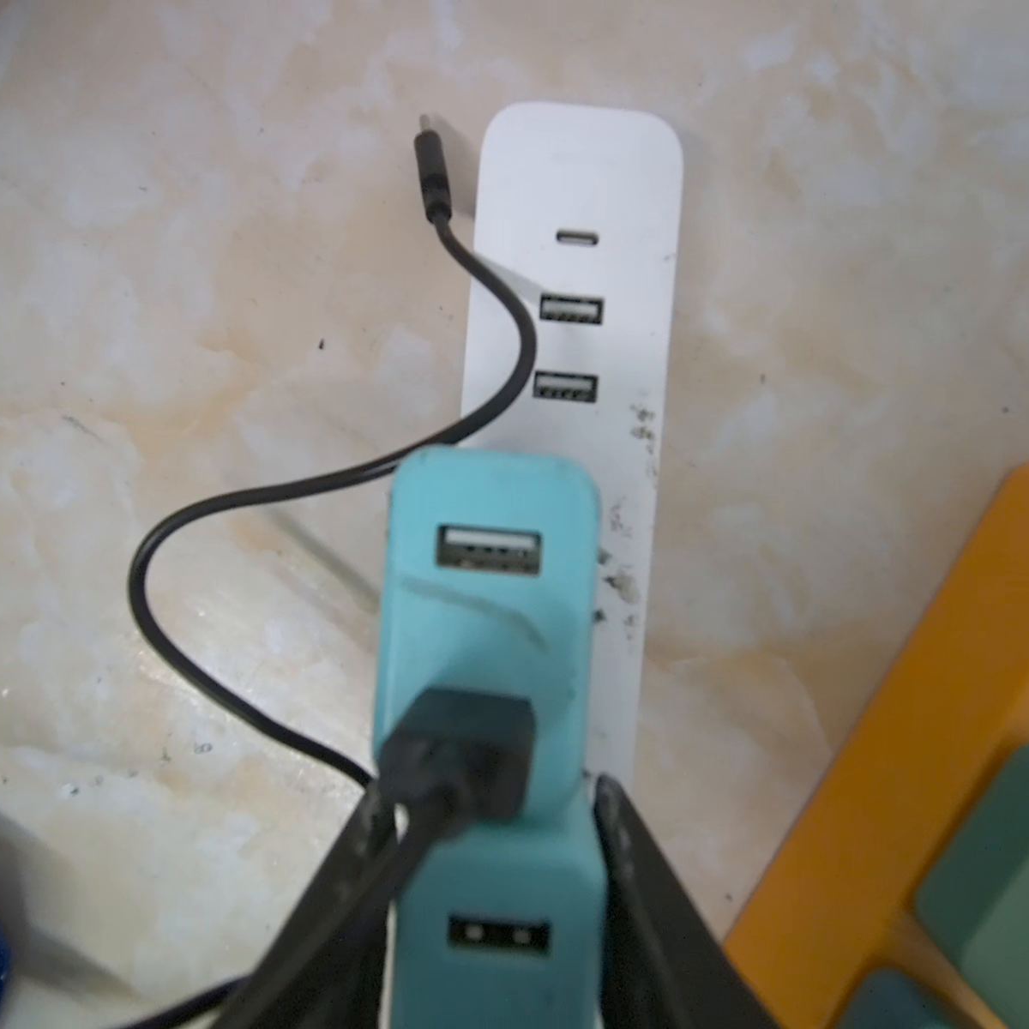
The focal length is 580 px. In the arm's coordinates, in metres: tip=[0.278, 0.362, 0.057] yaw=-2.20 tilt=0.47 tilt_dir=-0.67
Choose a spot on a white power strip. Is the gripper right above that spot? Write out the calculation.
White power strip: at (578, 178)
Where the gripper would land: (495, 822)
Offset right in the picture: about 0.020 m
Offset up in the picture: about 0.121 m
Picture right, in the arm's axes = (cos(yaw), sin(yaw)) = (cos(-2.20), sin(-2.20)) = (-0.589, -0.808)
Picture up, in the arm's axes = (-sin(yaw), cos(yaw)) = (0.808, -0.589)
Move = offset right * picture right + offset up * picture up = 0.020 * (-0.589, -0.808) + 0.121 * (0.808, -0.589) = (0.086, -0.087) m
Goal = tip + move = (0.278, 0.362) + (0.086, -0.087) = (0.364, 0.275) m
Distance to move = sqrt(0.086^2 + (-0.087)^2) = 0.122 m
Lined up (within 0.02 m)? 0.122 >= 0.02, so no
